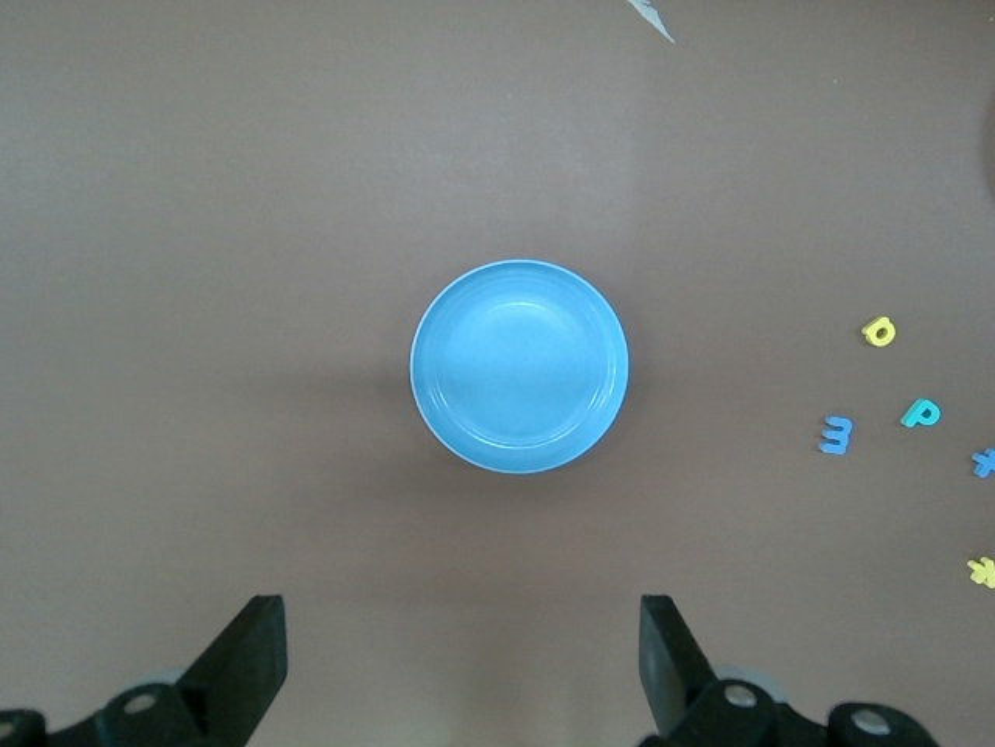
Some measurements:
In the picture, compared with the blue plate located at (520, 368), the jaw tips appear lower.
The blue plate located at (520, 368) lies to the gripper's right.
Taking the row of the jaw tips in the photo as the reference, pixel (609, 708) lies below it.
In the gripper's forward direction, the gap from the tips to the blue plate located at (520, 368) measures 16 in.
